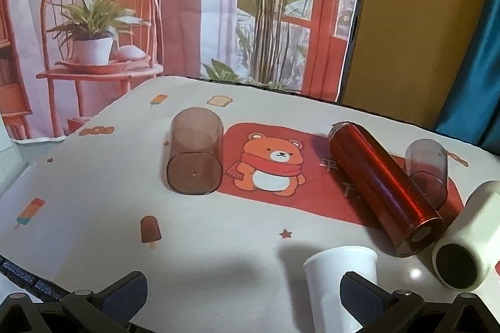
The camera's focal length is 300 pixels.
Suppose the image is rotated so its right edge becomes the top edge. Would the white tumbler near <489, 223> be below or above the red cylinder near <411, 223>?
above
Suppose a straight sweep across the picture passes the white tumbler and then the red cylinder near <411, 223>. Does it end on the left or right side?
left
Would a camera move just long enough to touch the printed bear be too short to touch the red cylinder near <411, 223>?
no
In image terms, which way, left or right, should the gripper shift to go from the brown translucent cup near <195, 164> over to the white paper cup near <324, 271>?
right
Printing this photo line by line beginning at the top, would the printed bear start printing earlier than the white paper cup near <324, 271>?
yes
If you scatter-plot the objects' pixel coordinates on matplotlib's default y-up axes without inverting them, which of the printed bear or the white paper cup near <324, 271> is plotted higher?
the white paper cup
